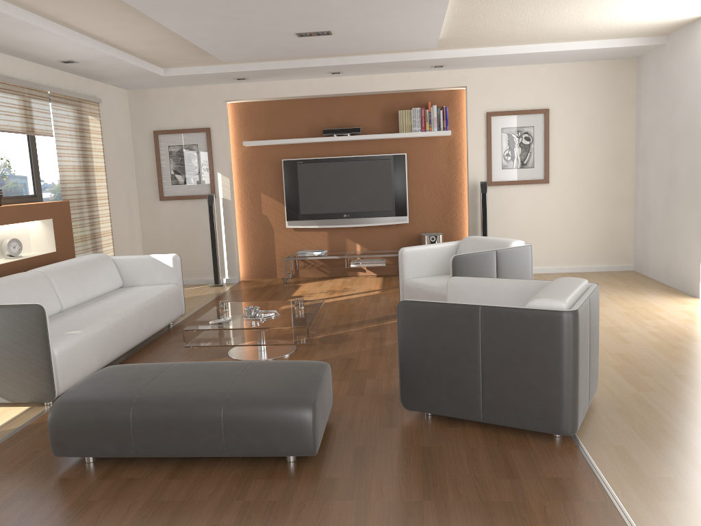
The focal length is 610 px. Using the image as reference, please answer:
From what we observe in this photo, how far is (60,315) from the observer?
15.2 ft

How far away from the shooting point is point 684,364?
3.97 metres

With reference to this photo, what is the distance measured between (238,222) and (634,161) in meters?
4.99

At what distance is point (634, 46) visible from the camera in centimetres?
634

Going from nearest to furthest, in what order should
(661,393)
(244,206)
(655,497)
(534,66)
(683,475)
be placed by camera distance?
(655,497)
(683,475)
(661,393)
(534,66)
(244,206)

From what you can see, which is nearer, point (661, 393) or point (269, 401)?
point (269, 401)

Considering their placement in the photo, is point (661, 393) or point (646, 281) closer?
point (661, 393)

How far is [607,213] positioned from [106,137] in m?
6.04

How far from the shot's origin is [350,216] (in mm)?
7813

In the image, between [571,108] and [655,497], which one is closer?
[655,497]

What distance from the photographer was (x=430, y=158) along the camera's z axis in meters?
7.71

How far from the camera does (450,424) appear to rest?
3206 millimetres

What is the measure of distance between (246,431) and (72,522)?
0.77m

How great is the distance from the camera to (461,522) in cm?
231

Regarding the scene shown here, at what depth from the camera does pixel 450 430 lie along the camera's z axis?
313cm

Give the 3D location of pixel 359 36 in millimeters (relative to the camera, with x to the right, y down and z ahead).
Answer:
(75, -1972, 5292)

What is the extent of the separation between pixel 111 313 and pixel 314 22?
8.91 feet

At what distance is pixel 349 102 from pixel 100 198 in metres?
3.21

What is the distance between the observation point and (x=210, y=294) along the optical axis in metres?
7.20

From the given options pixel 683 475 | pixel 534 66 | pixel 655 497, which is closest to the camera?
pixel 655 497

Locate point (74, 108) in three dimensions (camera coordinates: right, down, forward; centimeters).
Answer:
(-290, -162, 639)

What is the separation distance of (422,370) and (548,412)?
663mm

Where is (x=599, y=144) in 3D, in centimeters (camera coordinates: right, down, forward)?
(298, -142, 727)
